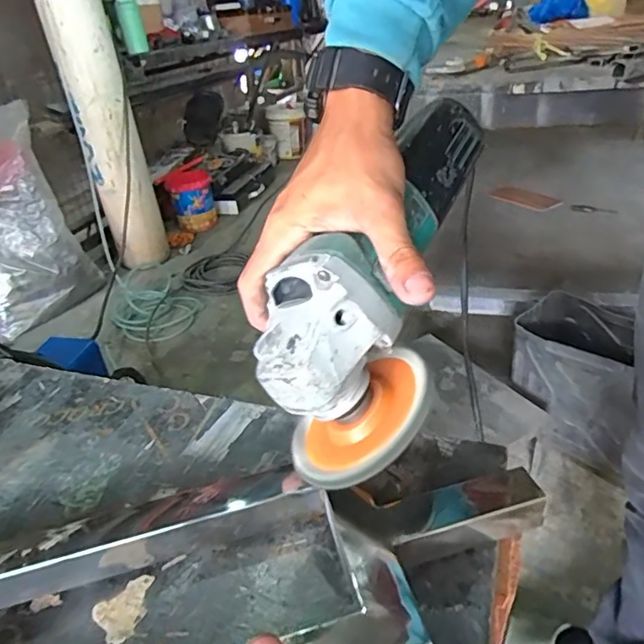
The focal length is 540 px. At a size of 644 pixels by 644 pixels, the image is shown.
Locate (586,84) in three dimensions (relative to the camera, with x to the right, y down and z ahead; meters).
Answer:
(0.522, -0.467, 1.053)

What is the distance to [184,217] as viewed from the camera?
8.842ft

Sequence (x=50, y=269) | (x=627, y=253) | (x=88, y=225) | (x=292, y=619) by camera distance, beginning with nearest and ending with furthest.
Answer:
(x=292, y=619) < (x=50, y=269) < (x=627, y=253) < (x=88, y=225)

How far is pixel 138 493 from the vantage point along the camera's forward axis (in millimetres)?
361

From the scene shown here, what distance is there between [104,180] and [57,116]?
28.7cm

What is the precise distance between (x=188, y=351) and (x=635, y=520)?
55.43 inches

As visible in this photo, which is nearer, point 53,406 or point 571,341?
point 53,406

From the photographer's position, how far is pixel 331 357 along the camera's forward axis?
28.6 centimetres

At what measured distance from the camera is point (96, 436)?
1.356 feet

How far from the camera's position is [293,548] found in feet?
1.036

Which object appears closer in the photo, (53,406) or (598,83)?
(53,406)

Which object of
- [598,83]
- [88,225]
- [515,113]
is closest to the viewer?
[598,83]

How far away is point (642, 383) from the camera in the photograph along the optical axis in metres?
0.560

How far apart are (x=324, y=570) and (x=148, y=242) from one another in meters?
2.196

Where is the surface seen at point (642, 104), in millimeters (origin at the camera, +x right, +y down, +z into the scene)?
(648, -440, 1080)

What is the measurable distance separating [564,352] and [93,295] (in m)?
1.829

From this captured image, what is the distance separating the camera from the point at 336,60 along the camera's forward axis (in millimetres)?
314

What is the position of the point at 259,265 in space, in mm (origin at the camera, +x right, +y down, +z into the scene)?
(-38, -34, 325)

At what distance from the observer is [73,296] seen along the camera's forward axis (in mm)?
2149

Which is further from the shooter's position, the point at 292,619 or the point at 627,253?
the point at 627,253

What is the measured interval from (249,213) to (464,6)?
104.02 inches

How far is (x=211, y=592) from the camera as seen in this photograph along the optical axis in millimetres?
298

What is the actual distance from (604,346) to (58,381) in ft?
3.912
